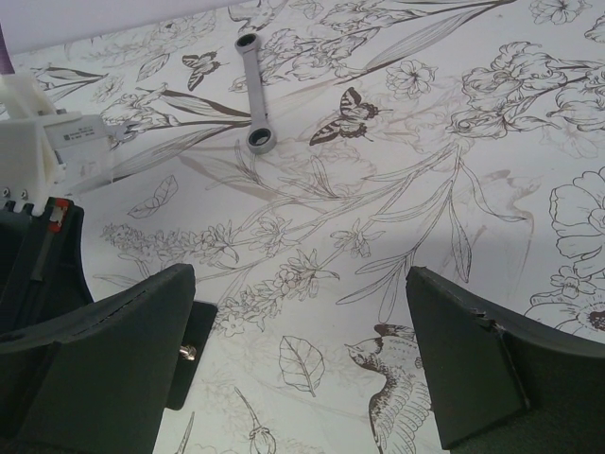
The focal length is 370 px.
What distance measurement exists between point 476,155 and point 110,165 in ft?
1.399

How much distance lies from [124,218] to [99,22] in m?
0.489

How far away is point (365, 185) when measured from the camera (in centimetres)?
34.6

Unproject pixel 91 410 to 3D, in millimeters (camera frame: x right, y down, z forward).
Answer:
(-46, 39, 78)

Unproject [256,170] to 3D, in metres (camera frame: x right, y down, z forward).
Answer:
(-0.052, -0.062, 0.395)

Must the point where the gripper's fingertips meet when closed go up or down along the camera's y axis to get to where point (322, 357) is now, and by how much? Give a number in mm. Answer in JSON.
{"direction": "down", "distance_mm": 78}

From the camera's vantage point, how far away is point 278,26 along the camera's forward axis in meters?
0.530

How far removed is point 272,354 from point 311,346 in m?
0.031

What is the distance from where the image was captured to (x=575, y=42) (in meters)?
0.366

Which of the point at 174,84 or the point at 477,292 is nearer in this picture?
the point at 477,292

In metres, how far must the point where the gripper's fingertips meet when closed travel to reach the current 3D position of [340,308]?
0.154

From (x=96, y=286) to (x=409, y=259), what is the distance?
30.7cm

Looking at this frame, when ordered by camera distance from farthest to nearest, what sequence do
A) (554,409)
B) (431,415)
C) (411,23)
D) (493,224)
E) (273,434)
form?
(411,23) > (493,224) > (273,434) > (431,415) > (554,409)

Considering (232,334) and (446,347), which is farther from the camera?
(232,334)

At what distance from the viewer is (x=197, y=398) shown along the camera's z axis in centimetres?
28.7

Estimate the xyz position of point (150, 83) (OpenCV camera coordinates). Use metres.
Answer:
(-0.230, -0.216, 0.548)

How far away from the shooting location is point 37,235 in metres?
0.209

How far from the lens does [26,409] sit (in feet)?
0.201

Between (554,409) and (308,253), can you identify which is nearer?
(554,409)

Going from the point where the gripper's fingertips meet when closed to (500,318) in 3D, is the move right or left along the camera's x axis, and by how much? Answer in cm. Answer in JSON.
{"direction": "right", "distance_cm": 5.4}

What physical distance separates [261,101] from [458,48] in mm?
230

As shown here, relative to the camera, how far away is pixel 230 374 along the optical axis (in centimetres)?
29.0

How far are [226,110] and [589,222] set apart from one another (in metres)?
0.391

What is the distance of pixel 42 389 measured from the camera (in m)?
0.063

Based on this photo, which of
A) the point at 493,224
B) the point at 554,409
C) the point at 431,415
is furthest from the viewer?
the point at 493,224

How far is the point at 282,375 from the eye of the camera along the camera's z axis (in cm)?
27.8

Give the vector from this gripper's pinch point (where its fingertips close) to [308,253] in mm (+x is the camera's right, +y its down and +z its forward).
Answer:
(8, 4, 176)
